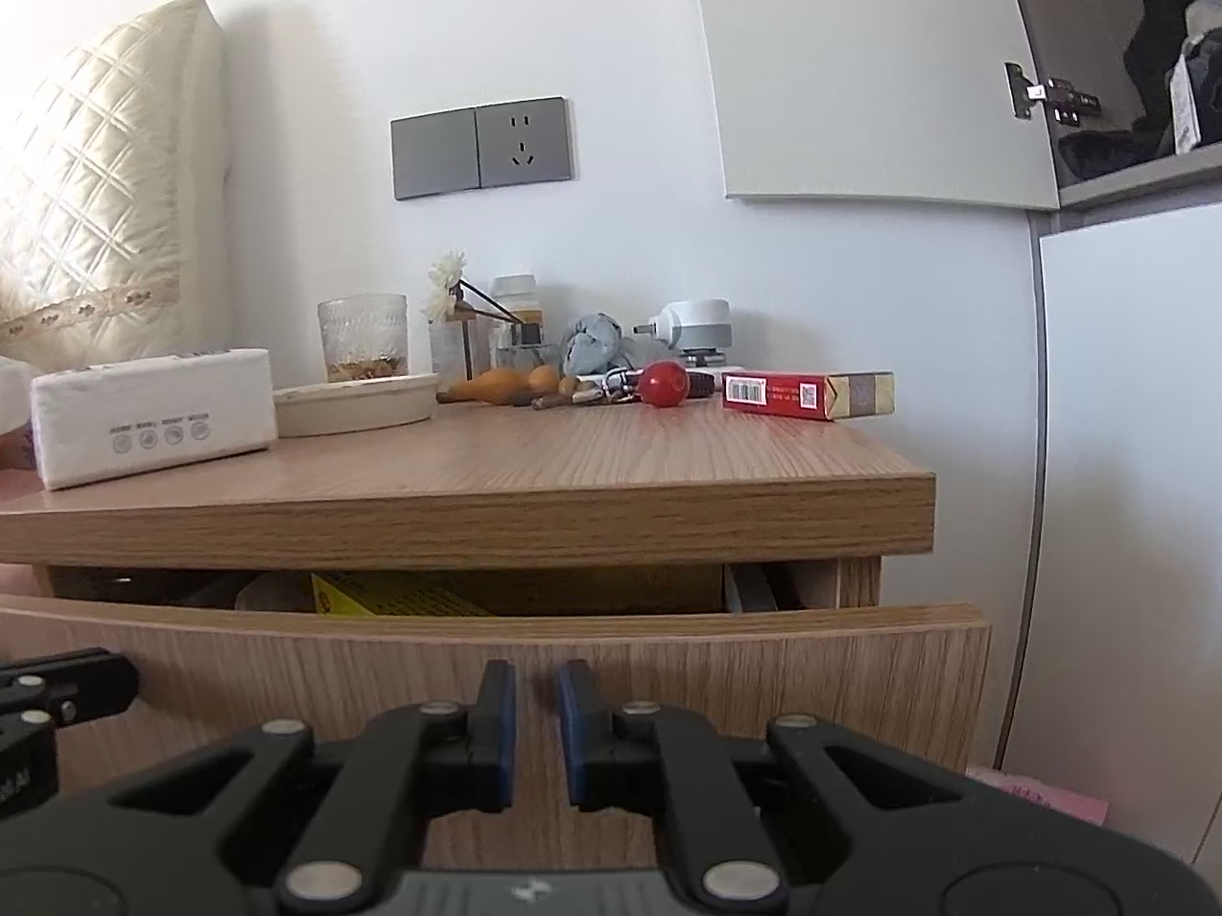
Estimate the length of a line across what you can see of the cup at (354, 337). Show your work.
True span ≈ 7.1 cm
Edge pixels: (322, 341), (406, 332)
Apparent span = √((406 - 322)² + (341 - 332)²) = 84 px
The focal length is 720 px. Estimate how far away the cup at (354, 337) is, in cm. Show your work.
Distance = focal length × true span / apparent span = 720 × 7.1 / 84 = 60.9 cm
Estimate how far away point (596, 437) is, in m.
0.316
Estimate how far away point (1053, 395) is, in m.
0.562
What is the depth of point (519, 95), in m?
0.605
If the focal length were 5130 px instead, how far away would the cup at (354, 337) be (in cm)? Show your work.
Distance = focal length × true span / apparent span = 5130 × 7.1 / 84 = 433.6 cm
